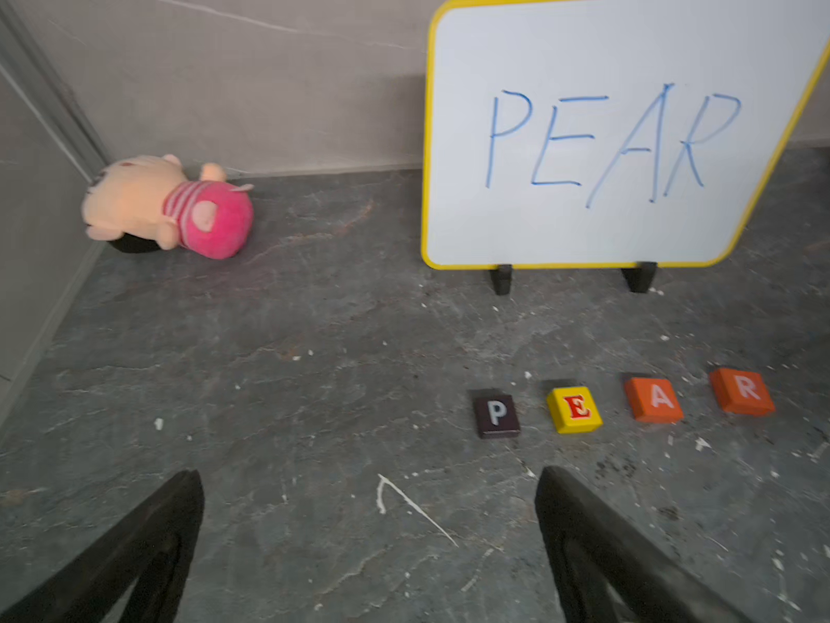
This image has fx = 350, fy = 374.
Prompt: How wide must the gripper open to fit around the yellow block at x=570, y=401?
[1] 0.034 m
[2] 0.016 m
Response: 1

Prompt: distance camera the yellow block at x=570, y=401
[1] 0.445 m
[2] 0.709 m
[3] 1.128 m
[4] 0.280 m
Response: 4

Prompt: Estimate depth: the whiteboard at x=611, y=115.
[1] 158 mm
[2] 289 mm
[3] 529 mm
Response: 2

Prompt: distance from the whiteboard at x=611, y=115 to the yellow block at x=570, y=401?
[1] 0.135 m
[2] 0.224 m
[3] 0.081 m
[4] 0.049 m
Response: 2

